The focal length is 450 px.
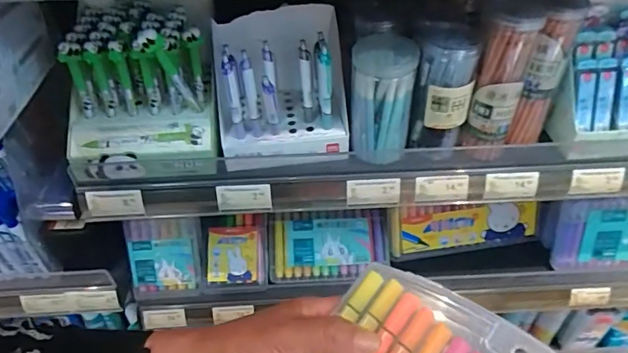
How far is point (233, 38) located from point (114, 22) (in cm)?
13.9

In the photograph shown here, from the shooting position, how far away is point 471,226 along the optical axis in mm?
751

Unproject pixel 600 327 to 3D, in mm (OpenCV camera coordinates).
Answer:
(547, 287, 858)

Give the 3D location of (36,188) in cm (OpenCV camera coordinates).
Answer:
(-38.0, 1.5, 62.8)

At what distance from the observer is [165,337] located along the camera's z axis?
340mm

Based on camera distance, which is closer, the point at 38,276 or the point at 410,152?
the point at 410,152

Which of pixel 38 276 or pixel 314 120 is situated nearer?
pixel 314 120

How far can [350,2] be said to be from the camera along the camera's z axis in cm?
53.9

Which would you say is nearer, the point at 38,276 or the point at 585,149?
the point at 585,149

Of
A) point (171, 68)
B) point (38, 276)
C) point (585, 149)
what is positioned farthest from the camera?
point (38, 276)

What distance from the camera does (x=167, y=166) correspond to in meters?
0.54

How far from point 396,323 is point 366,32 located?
33.2 cm

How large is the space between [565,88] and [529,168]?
103 millimetres

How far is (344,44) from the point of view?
61.4 centimetres

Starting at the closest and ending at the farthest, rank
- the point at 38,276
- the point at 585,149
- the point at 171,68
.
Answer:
1. the point at 171,68
2. the point at 585,149
3. the point at 38,276

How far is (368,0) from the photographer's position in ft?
1.77

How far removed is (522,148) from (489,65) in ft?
0.40

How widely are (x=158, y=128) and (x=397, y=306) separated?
0.35 metres

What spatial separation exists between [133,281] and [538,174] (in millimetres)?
599

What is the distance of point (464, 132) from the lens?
53.7 centimetres

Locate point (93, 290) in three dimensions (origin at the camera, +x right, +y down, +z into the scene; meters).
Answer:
(-0.331, 0.170, 0.690)

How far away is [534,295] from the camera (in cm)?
75.0

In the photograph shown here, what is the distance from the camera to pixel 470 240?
76.0 cm
